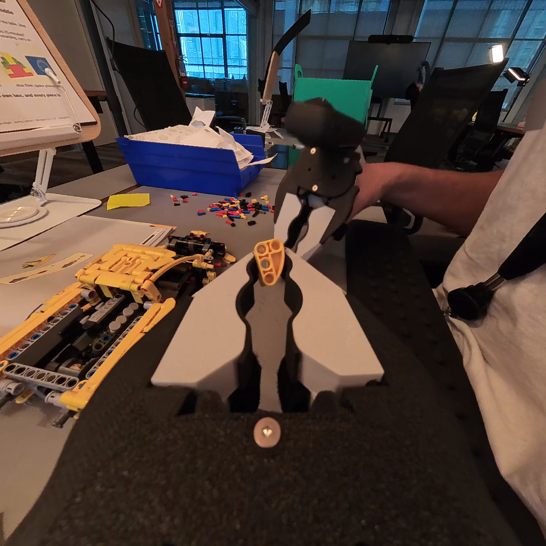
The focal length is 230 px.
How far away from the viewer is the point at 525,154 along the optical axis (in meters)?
0.213

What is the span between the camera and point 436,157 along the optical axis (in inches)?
36.84

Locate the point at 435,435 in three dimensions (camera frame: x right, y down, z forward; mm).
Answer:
(37, 38, 53)

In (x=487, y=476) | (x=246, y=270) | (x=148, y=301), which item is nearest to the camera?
(x=246, y=270)

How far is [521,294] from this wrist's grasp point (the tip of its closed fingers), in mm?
204

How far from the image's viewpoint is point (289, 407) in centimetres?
18.3

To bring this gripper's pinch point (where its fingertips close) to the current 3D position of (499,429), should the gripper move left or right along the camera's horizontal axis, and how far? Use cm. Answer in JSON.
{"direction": "right", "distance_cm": 15.3}

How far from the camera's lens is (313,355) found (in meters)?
0.070

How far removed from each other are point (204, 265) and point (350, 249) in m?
0.217

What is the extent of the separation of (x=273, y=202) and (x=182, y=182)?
0.222 metres

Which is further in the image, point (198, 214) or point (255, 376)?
point (198, 214)

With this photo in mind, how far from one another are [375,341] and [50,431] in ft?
0.759

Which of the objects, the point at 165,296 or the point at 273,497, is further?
the point at 165,296

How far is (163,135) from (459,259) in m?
0.646

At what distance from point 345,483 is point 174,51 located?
16.160 ft

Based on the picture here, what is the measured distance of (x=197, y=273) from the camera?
268mm

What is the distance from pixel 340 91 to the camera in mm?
1131

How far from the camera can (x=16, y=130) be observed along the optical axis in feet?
1.046

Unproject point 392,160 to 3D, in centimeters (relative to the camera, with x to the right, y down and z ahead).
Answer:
(63.2, -59.5, 121.6)

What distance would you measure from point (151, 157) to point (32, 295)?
1.322ft

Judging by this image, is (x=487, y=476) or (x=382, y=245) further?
(x=382, y=245)

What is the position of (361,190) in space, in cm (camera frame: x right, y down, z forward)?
(11.5, -10.7, 29.6)

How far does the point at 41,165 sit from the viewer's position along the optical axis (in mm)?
412

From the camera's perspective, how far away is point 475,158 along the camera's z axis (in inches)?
118.99

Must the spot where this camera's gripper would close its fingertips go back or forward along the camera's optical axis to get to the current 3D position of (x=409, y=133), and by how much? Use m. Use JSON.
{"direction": "forward", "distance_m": 1.000}

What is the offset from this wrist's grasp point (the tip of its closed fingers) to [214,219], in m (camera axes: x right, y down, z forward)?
(-0.112, -0.088, 0.287)

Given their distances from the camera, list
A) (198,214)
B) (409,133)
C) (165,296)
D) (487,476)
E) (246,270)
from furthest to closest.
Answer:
(409,133) > (198,214) > (165,296) > (487,476) > (246,270)
